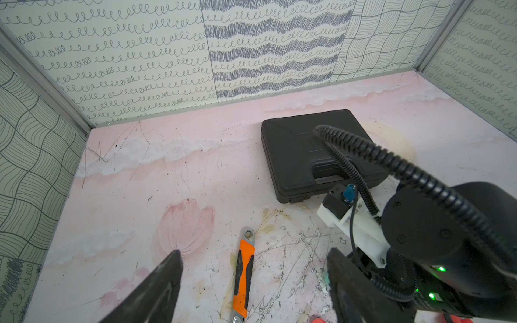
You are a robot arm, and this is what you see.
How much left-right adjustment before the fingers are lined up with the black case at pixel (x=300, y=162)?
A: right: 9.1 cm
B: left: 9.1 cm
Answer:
A
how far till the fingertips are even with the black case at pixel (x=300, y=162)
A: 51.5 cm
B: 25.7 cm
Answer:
B
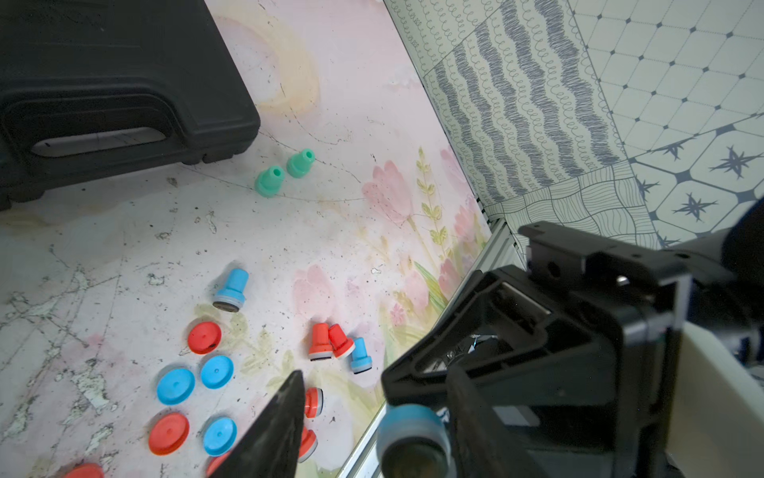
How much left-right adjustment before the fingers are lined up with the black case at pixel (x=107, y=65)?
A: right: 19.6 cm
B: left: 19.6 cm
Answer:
B
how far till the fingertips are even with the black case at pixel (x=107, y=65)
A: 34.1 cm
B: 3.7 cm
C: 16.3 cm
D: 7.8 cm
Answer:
C
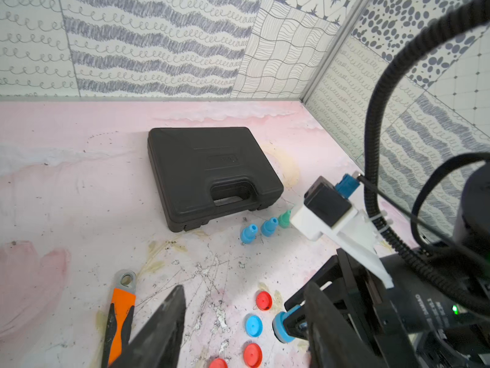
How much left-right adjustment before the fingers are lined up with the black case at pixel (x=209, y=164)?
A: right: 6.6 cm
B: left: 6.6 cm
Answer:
B
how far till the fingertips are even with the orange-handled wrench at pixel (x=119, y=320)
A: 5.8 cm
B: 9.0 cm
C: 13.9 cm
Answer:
B
